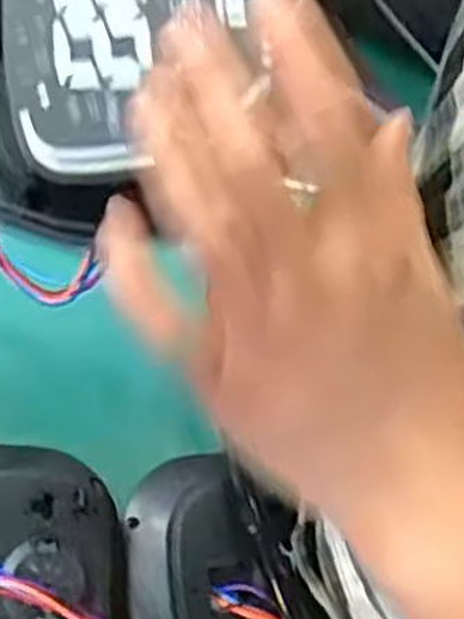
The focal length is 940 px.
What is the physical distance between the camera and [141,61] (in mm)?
282

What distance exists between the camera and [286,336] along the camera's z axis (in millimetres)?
259

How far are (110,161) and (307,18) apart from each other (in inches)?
2.77

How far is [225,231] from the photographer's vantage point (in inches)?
9.74

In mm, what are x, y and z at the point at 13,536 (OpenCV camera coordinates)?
(-107, 110, 455)

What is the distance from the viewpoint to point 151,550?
1.533ft

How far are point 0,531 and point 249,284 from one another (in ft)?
0.85

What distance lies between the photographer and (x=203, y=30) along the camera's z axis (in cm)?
27.1

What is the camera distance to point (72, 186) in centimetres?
28.1

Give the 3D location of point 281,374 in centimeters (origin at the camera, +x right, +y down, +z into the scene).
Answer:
(1.3, 1.8, 26.4)

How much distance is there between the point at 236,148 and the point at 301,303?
4.5cm

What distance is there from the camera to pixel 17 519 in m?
0.46

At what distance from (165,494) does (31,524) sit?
6.9 cm

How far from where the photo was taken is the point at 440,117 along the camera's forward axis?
342mm

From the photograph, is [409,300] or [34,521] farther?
[34,521]

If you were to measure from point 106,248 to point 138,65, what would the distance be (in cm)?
5.9

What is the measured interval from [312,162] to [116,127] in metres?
0.06

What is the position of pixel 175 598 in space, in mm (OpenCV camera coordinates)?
(-28, 136, 456)

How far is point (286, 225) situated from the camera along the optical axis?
0.25 metres

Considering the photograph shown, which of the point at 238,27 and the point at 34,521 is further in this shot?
the point at 34,521
